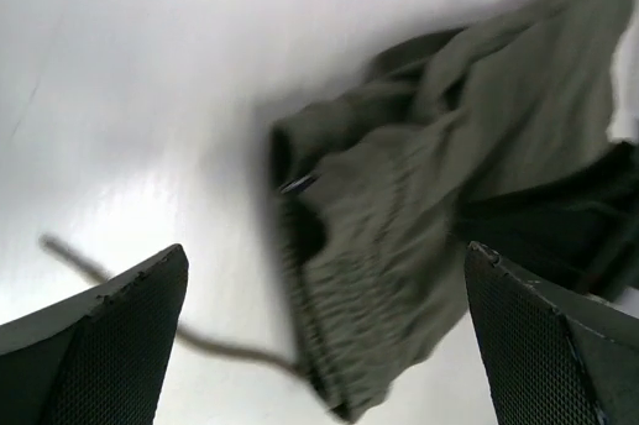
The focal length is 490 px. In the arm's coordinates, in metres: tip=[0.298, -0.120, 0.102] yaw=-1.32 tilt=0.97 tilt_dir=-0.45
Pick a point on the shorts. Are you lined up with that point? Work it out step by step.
Shorts: at (424, 216)
Going straight down, the gripper lands at: (178, 208)
Gap right in the picture ≈ 0.169 m
Gap up in the picture ≈ -0.032 m
Picture right, in the arm's axes = (cos(yaw), sin(yaw)) = (cos(-1.32), sin(-1.32)) = (0.248, -0.969)
Picture up, in the arm's axes = (-sin(yaw), cos(yaw)) = (0.969, 0.248)
Move = gap right × picture right + gap up × picture up = 0.169 × (0.248, -0.969) + (-0.032) × (0.969, 0.248) = (0.011, -0.172) m
Goal = tip + move = (0.298, -0.120) + (0.011, -0.172) = (0.309, -0.292) m
Distance to move = √(0.011² + (-0.172)²) = 0.172 m
Lined up (within 0.02 m)? 0.172 ≥ 0.02, so no
